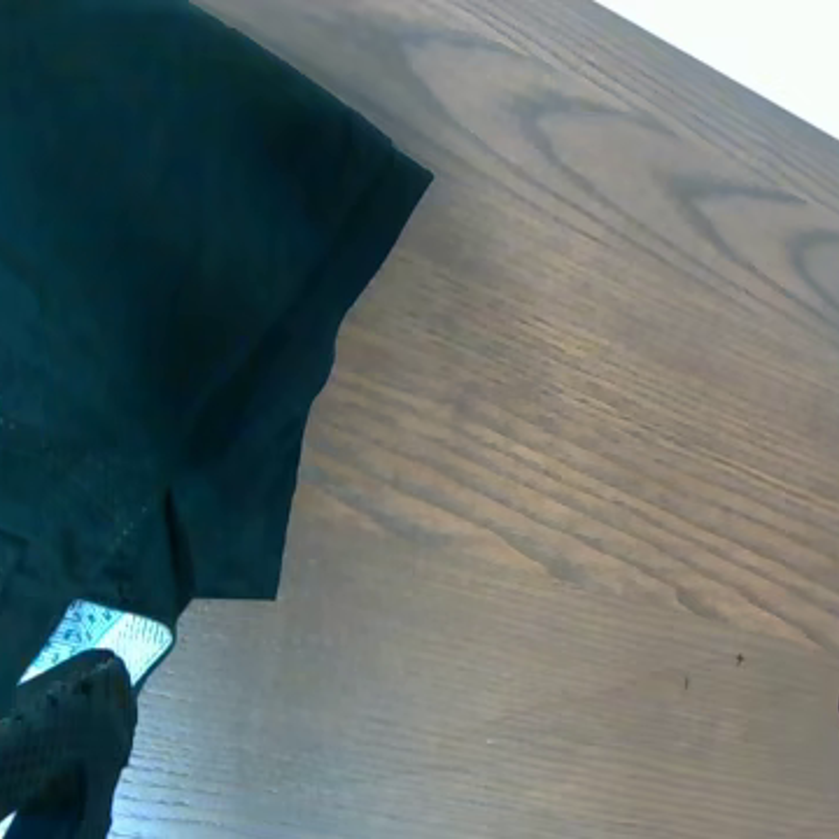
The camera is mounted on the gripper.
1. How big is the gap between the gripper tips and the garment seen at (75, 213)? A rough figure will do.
From the end effector fingertips to the garment seen at (75, 213) it is 9 inches.
